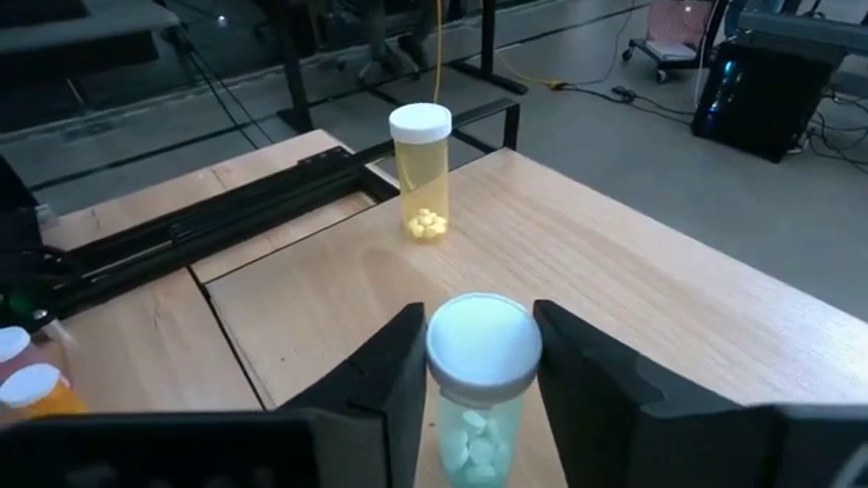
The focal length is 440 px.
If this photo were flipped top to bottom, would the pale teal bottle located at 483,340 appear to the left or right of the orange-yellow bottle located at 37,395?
Right

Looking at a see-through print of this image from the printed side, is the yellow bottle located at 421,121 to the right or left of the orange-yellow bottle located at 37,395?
Right

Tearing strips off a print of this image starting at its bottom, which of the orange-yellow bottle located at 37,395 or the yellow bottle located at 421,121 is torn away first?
The orange-yellow bottle

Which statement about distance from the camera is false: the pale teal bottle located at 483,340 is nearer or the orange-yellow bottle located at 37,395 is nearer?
The orange-yellow bottle is nearer

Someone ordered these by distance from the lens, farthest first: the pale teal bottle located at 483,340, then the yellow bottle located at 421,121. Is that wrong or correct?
Wrong

